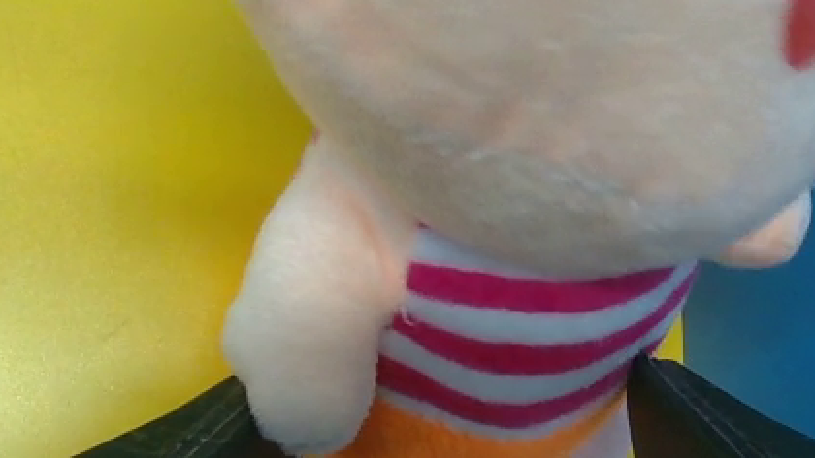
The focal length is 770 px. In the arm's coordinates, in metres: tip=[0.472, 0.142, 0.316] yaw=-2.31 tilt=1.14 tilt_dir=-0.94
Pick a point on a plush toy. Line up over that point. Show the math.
Plush toy: at (581, 39)
Where the gripper would land: (452, 361)
Gap right in the picture ≈ -0.019 m (measured parallel to the ground, though from here the point appears right of the landing spot)
Gap up in the picture ≈ 0.025 m
Picture right, in the arm's axes = (cos(yaw), sin(yaw)) = (cos(-2.31), sin(-2.31)) = (-0.674, -0.739)
Picture up, in the arm's axes = (-sin(yaw), cos(yaw)) = (0.739, -0.674)
Move = gap right × picture right + gap up × picture up = -0.019 × (-0.674, -0.739) + 0.025 × (0.739, -0.674) = (0.031, -0.003) m
New position = tip + move = (0.472, 0.142) + (0.031, -0.003) = (0.503, 0.139) m
Length of the move = √(0.031² + (-0.003)²) = 0.031 m
Lined up before the move (within 0.02 m)? 0.031 ≥ 0.02, so no
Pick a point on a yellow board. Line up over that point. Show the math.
Yellow board: at (80, 136)
Where the gripper would land: (452, 361)
Gap right in the picture ≈ -0.073 m
Gap up in the picture ≈ 0.051 m
Picture right, in the arm's axes = (cos(yaw), sin(yaw)) = (cos(-2.31), sin(-2.31)) = (-0.674, -0.739)
Picture up, in the arm's axes = (-sin(yaw), cos(yaw)) = (0.739, -0.674)
Move = gap right × picture right + gap up × picture up = -0.073 × (-0.674, -0.739) + 0.051 × (0.739, -0.674) = (0.087, 0.020) m
New position = tip + move = (0.472, 0.142) + (0.087, 0.020) = (0.559, 0.162) m
Length of the move = √(0.087² + 0.020²) = 0.089 m
Lined up before the move (within 0.02 m)? 0.089 ≥ 0.02, so no
